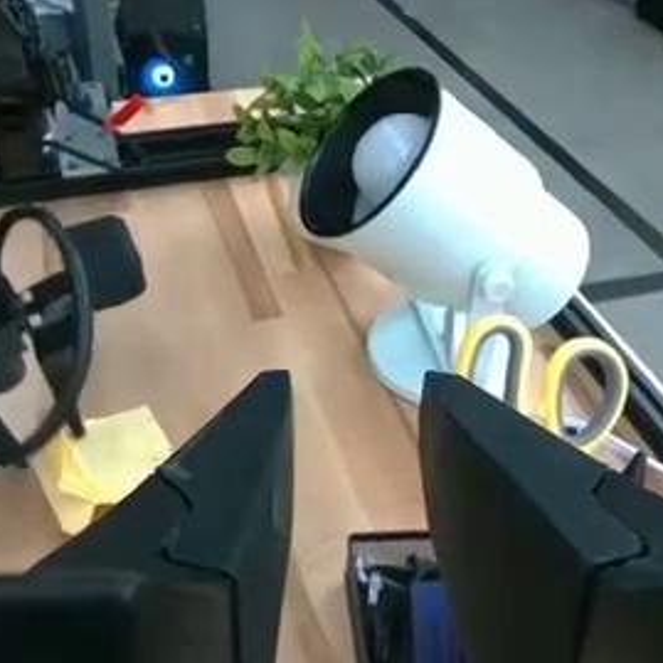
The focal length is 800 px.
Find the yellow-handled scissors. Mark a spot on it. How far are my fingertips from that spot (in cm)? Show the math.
Where the fingertips would meet: pixel (373, 409), depth ~ 10.9 cm
Yellow-handled scissors: pixel (491, 329), depth ~ 34.0 cm
Forward = object depth - fingertip depth = 34.0 - 10.9 = 23.1 cm
Right of the fingertips ~ 7.3 cm
Down from the fingertips ~ 0.5 cm
Straight-line distance = sqrt(forward**2 + right**2 + down**2) = sqrt(23.1**2 + 7.3**2 + 0.5**2) = 24.2 cm
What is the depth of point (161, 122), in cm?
79.1
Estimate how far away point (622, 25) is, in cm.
351.5
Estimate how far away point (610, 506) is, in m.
0.07
